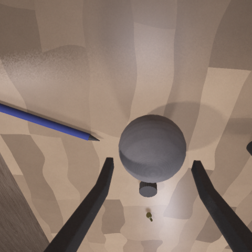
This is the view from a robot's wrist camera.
Query: The bolt — depth?
A: 27.1 centimeters B: 50.5 centimeters C: 94.3 centimeters
Result: A
Query: How much does the wrist need to advance for the fingertips to be even with the cap seen at (147, 189)?
A: 2.7 centimeters B: 4.3 centimeters
Result: B
Query: How much more must the gripper move forward for its fingers to be level with the pen?
A: 7.6 centimeters B: 4.9 centimeters
Result: B
Query: Give the lateral move that would center the gripper on the pen.
A: 13.2 centimeters left B: 13.2 centimeters right
Result: A
Query: My fingers vs the cap seen at (147, 189): how far apart, left to right?
Result: 0.2 centimeters left
